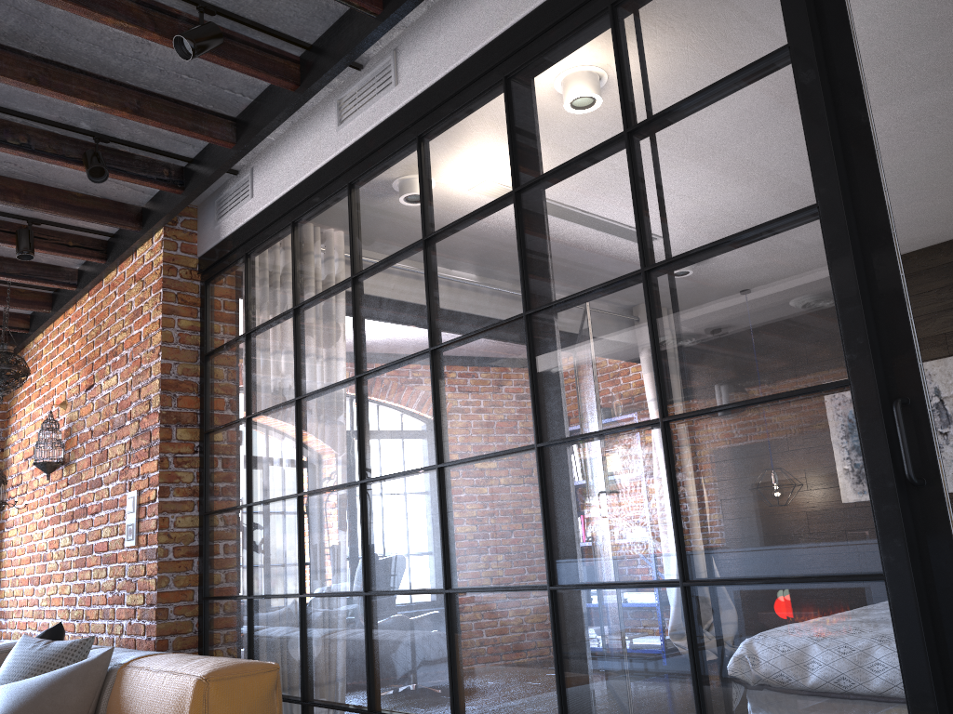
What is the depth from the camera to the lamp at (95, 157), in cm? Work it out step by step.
Edges: (94, 137), (106, 180)
True span across the view ≈ 18.3 cm
Span in the image = sqrt((106 - 94)^2 + (180 - 137)^2) = 45 px
Focal length ≈ 830 px
Distance = focal length * true span / span in the image = 830 * 18.3 / 45 = 337.5 cm
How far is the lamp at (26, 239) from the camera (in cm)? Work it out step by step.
Edges: (28, 222), (28, 261)
True span across the view ≈ 19.6 cm
Span in the image = 261 - 222 = 39 px
Distance = focal length * true span / span in the image = 830 * 19.6 / 39 = 417.1 cm
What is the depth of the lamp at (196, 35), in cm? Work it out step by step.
Edges: (178, 55), (214, 23)
True span across the view ≈ 15.5 cm
Span in the image = sqrt((214 - 178)^2 + (55 - 23)^2) = 48 px
Distance = focal length * true span / span in the image = 830 * 15.5 / 48 = 268.0 cm
